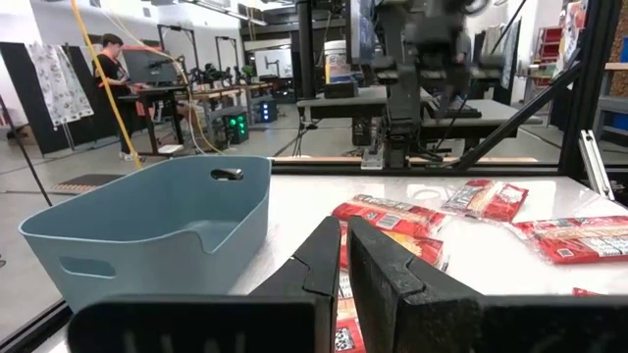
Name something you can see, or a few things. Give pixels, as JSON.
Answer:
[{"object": "basket", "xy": [158, 230]}]

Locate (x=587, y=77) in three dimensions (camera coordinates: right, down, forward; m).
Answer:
(0.521, -0.196, 0.605)

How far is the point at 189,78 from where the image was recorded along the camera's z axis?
4664 millimetres

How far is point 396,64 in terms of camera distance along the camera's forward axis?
469mm

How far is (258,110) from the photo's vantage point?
5350 mm

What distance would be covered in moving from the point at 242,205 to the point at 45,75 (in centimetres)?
572.0

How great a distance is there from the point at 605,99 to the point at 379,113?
10.877ft

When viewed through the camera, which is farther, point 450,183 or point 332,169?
point 332,169

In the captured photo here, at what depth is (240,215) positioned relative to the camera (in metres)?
0.523

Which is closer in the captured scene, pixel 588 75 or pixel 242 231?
pixel 242 231

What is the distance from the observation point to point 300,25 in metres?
1.108

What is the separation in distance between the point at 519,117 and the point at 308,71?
2.373 feet

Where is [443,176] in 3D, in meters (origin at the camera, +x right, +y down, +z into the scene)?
(0.286, -0.008, 0.717)

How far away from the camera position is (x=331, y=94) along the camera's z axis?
1.161m

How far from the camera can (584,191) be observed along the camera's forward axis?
591 millimetres

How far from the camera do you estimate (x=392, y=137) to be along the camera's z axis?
2.411ft

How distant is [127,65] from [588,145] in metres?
4.692

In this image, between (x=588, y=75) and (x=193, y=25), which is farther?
(x=193, y=25)
